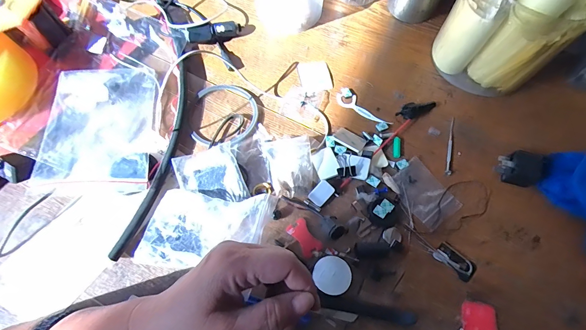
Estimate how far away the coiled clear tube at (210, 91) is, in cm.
36.8
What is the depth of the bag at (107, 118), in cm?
34.2
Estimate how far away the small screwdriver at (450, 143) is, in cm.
35.8
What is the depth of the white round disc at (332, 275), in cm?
30.1
